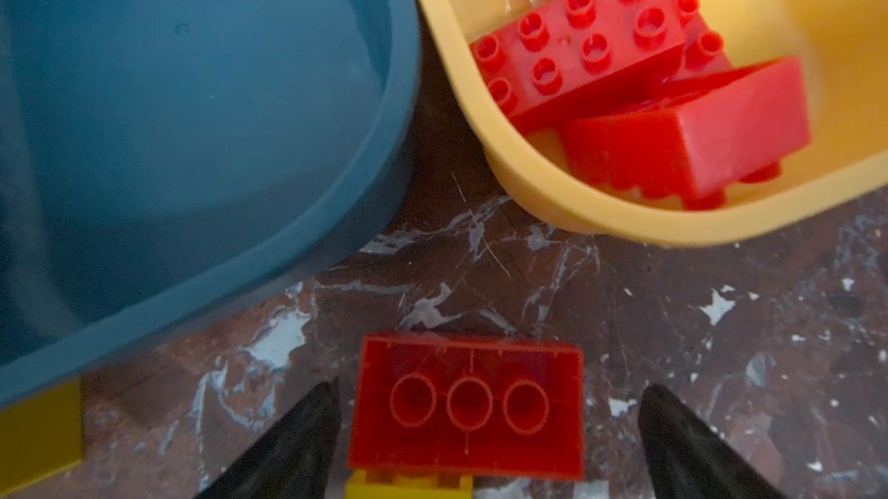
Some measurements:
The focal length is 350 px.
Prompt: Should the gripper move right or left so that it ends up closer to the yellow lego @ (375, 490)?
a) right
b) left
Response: b)

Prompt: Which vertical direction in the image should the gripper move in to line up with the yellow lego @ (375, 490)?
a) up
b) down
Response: b)

